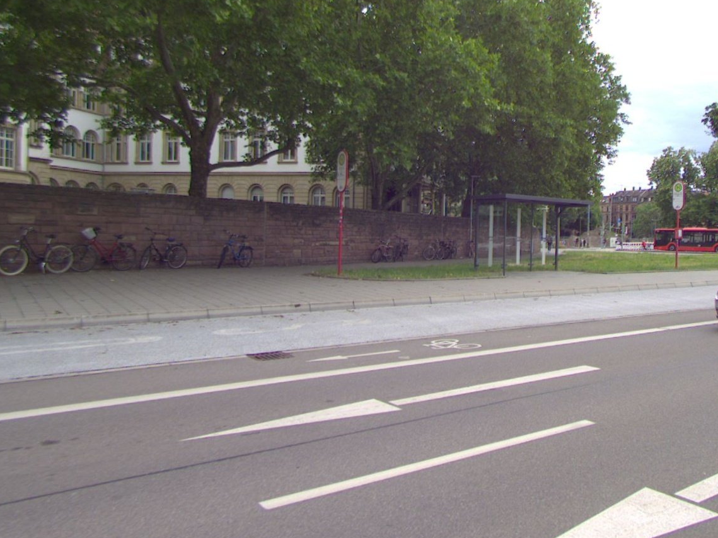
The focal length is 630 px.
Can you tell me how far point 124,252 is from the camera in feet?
61.3

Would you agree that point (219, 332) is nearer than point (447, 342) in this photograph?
No

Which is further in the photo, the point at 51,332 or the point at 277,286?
the point at 277,286

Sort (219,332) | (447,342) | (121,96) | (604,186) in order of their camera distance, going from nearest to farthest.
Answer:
(447,342)
(219,332)
(121,96)
(604,186)

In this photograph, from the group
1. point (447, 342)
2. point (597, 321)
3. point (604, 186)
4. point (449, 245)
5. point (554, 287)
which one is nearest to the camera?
point (447, 342)

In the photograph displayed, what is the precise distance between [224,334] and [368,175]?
2757cm

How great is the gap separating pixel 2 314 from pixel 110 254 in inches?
307

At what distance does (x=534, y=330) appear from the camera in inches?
421

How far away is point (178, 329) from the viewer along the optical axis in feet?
34.2

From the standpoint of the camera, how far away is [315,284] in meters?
15.8

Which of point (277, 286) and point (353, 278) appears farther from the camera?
point (353, 278)

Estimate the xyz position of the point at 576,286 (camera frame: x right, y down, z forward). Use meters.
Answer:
(6.00, 0.49, 16.73)

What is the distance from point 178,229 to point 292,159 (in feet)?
113

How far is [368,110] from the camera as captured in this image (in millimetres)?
18849

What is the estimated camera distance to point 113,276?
55.7ft

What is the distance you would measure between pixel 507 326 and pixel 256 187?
46.2 meters

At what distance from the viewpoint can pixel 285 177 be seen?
5369 centimetres

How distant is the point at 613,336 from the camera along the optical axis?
9.95 m

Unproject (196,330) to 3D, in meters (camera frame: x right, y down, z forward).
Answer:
(-2.54, 0.93, 10.41)

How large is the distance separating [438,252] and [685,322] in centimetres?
2079

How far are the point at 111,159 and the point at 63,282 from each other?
4915 cm

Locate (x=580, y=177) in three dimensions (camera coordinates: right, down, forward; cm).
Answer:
(1663, -655, 4525)

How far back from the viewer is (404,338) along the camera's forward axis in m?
10.1
